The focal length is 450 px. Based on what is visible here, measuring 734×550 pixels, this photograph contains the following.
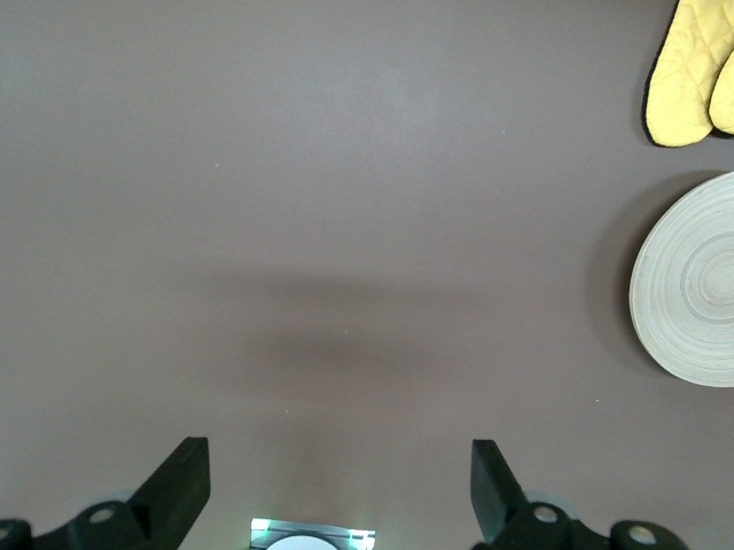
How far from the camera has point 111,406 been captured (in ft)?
2.139

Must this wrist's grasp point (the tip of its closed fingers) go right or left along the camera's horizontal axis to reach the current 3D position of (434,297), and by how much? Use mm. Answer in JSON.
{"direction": "right", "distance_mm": 98}

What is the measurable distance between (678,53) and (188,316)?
28.21 inches

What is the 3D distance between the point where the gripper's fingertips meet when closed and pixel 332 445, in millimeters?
541

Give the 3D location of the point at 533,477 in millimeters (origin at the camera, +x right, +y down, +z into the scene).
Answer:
(253, 307, 685)

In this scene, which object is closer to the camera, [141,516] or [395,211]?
[141,516]

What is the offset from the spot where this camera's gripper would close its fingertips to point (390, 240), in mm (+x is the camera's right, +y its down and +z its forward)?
(37, -116, 435)

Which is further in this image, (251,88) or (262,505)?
(262,505)

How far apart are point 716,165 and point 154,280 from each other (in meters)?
0.772

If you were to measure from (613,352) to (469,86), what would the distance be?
0.425 m

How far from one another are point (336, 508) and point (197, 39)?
27.23 inches

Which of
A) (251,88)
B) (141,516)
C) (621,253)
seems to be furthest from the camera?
(621,253)

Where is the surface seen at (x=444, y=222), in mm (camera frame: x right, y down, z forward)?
(99, -76, 595)

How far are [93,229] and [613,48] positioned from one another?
2.339 ft

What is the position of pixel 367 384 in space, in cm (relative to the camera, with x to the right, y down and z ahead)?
(-0.5, 15.2, 64.7)

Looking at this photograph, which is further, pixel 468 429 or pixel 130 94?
pixel 468 429

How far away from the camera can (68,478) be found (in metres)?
0.678

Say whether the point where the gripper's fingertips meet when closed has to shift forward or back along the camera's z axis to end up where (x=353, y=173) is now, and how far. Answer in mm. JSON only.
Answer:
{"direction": "forward", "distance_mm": 415}

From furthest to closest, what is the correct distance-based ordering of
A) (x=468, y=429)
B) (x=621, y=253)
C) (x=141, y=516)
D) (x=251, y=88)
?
(x=468, y=429) > (x=621, y=253) > (x=251, y=88) > (x=141, y=516)

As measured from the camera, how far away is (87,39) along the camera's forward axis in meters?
0.541

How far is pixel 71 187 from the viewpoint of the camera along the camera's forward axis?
0.581 meters

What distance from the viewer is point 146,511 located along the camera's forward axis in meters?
0.113

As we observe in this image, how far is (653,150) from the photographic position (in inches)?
22.73

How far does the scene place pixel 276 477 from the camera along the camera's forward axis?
26.80 inches

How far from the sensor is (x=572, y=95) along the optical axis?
1.842ft

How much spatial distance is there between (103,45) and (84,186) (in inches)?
6.97

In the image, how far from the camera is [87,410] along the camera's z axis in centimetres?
65.3
